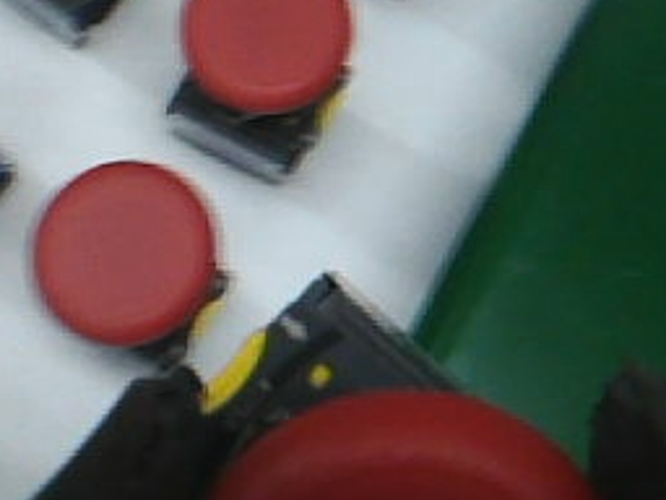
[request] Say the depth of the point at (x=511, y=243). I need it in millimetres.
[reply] approx. 278 millimetres
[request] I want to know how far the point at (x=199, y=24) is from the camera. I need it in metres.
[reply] approx. 0.275 metres
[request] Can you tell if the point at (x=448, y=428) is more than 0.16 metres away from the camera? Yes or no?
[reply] no
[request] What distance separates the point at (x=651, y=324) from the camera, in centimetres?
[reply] approx. 27.7 centimetres
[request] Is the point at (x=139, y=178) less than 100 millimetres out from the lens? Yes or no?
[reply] no
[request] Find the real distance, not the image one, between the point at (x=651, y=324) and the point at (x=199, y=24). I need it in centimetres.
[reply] approx. 11.8 centimetres
